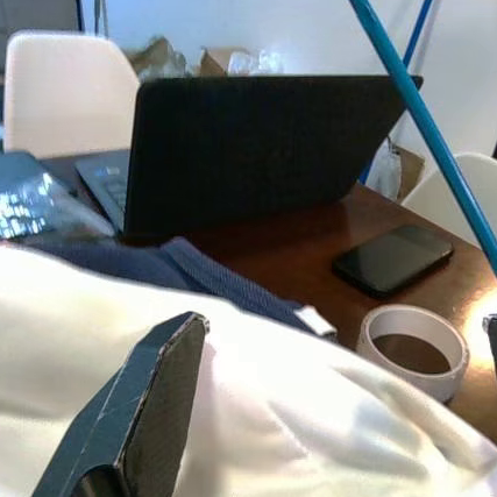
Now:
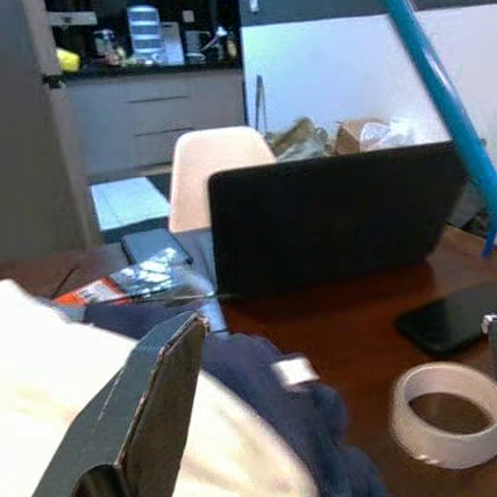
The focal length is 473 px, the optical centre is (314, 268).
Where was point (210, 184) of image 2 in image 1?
[139, 93]
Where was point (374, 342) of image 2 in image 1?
[316, 285]
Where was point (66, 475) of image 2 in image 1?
on the gripper
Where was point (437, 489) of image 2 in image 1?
hidden
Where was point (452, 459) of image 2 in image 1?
hidden
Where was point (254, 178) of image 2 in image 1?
[193, 91]
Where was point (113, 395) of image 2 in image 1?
on the gripper
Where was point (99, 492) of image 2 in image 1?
on the gripper
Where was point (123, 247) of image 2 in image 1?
out of view
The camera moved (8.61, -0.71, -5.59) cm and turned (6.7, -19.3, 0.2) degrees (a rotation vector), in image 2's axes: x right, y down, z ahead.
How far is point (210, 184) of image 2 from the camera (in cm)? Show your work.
Match in image 1: (139, 93)
Lens distortion: small
With the camera's turn undone = (139, 93) rotated by (-6.7, 19.3, -0.2) degrees = (308, 163)
Shift in x = 308 - 210 = 98 px
Pixels from centre = 308 - 314 = -6 px
Depth = (focal length × move right - pixels from centre × move ahead) / shift = (473 × 8.61 - (-6) × (-5.59)) / 98 = (4072.53 - 33.54) / 98 = 4038.99 / 98 = 41.2 cm
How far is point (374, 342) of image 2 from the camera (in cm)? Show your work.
Match in image 1: (316, 285)
Lens distortion: small
With the camera's turn undone = (316, 285) rotated by (-6.7, 19.3, -0.2) degrees = (483, 344)
Shift in x = 483 - 374 = 109 px
Pixels from centre = 483 - 314 = 169 px
Depth = (focal length × move right - pixels from centre × move ahead) / shift = (473 × 8.61 - 169 × (-5.59)) / 109 = (4072.53 - (-944.71)) / 109 = 5017.24 / 109 = 46.0 cm
